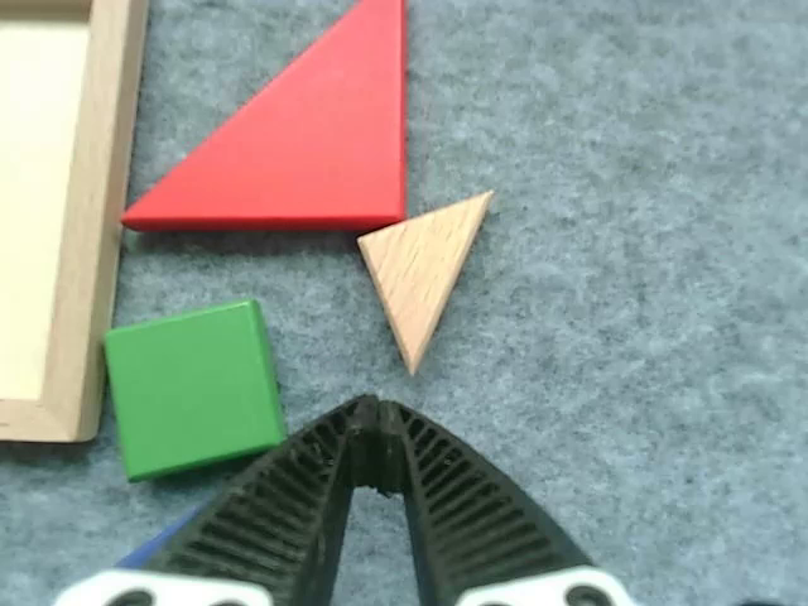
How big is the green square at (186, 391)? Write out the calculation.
Physical size: about 3.5 cm
Endpoints: (116, 406), (272, 373)
Size in the image = sqrt((272 - 116)^2 + (406 - 373)^2) = 159 px
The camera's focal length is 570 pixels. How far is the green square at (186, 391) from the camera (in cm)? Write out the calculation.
Depth = focal length * physical size / size in the image = 570 * 3.5 / 159 = 12.5 cm
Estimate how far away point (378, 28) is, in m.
0.142
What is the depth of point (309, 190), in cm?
13.5
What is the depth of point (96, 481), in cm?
13.3
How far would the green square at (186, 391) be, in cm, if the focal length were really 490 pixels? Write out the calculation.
Depth = focal length * physical size / size in the image = 490 * 3.5 / 159 = 10.8 cm
